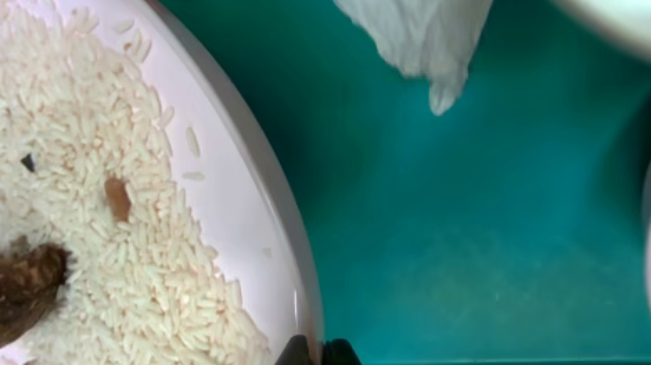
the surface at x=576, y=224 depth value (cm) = 15.0
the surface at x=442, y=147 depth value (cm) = 15.8
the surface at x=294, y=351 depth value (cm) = 8.3
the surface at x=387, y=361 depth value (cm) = 19.1
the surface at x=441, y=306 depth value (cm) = 17.5
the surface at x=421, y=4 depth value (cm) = 13.7
